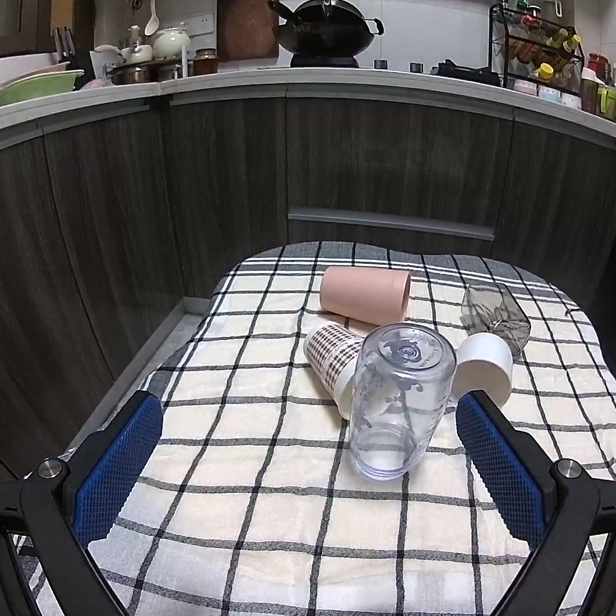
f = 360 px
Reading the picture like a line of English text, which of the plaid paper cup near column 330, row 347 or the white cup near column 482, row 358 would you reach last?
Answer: The white cup.
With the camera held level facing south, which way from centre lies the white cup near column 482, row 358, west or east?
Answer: West.
